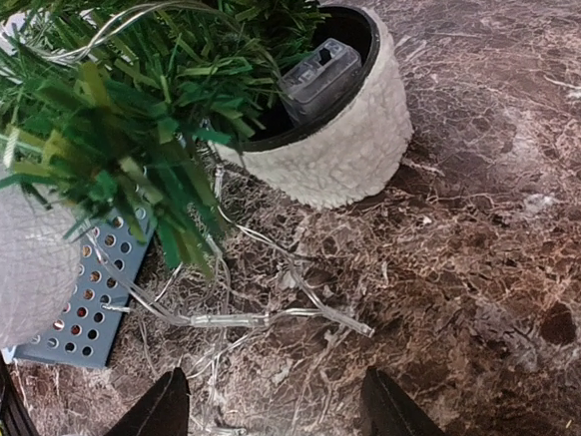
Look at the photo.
I'd like the distance from the camera to the point at x=359, y=82.
=> 0.123 m
I'd like the distance from the camera to the point at x=516, y=320.
=> 0.115 m
I'd like the distance from the camera to the point at x=152, y=422.
=> 0.066 m
